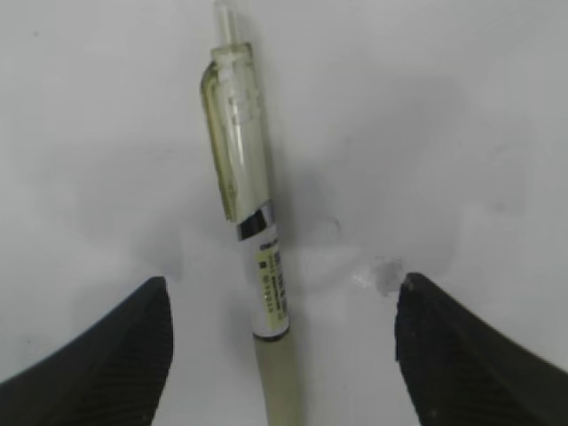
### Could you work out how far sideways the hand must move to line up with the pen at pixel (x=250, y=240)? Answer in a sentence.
The left/right displacement of the pen at pixel (x=250, y=240) relative to the tool tip is 0.009 metres to the left.

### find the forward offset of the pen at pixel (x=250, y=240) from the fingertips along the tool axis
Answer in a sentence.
Counting only the direction the gripper points, the pen at pixel (x=250, y=240) is ahead of the jaw tips by 0.009 metres.

